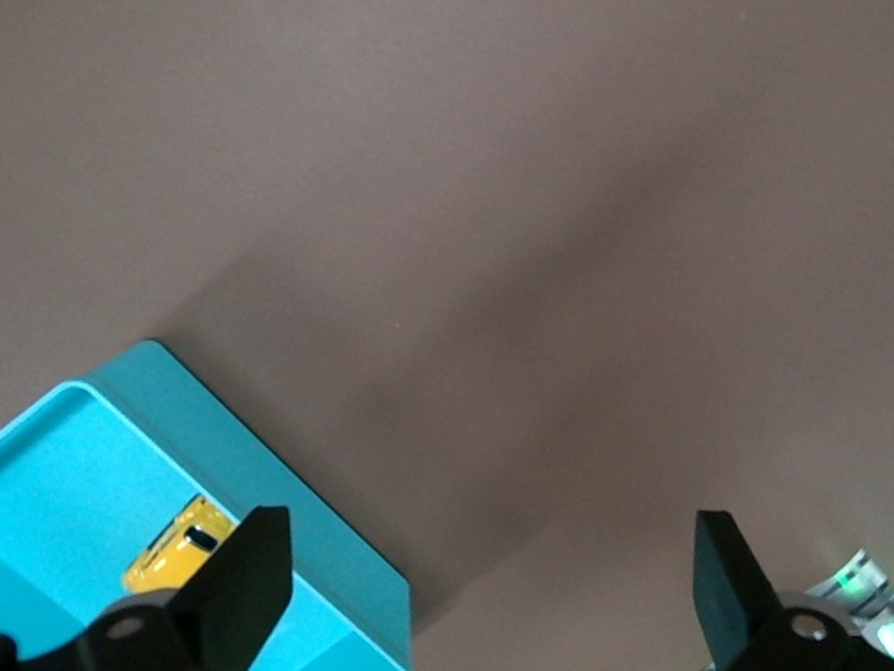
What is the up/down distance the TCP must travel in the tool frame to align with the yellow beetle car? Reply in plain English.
Measured in the wrist cam image, the yellow beetle car's vertical distance from the end effector's aim line is 17 centimeters down.
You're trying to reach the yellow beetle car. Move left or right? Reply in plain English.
The lateral correction needed for the yellow beetle car is to the left.
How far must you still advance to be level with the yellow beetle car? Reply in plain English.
Moving straight along its axis, the tool tip reaches the level of the yellow beetle car after 33 centimeters.
